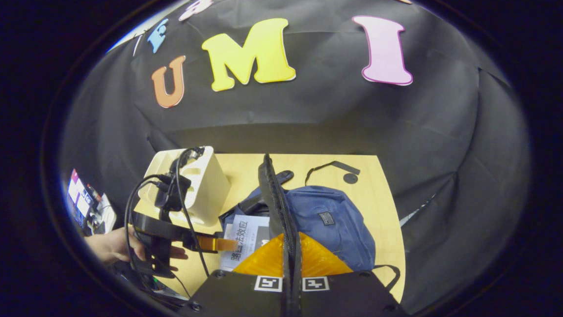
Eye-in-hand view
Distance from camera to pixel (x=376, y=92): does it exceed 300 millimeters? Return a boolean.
true

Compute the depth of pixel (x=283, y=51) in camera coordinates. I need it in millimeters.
415 millimeters

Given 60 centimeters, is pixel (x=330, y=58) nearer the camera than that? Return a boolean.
true

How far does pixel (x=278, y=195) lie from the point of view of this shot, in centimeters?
15.6 centimeters

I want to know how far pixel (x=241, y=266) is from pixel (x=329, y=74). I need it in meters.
0.544 meters

